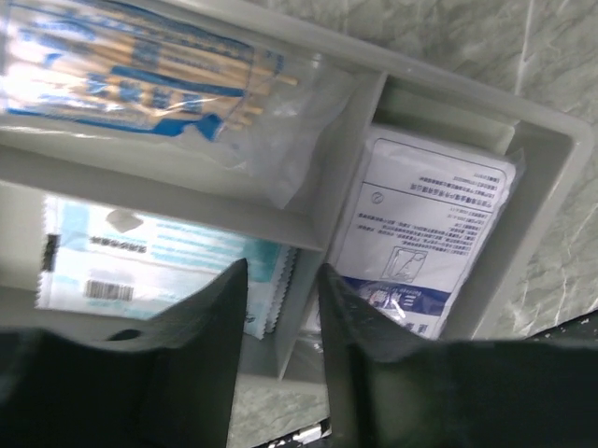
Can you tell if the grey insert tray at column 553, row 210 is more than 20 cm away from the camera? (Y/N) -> N
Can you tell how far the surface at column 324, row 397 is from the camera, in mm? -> approximately 215 mm
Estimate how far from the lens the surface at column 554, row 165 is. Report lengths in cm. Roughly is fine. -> approximately 14 cm
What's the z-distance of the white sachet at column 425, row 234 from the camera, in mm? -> approximately 151 mm
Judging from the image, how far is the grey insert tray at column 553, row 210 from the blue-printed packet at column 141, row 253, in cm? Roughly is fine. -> approximately 17 cm
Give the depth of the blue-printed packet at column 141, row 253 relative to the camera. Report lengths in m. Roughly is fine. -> approximately 0.16 m
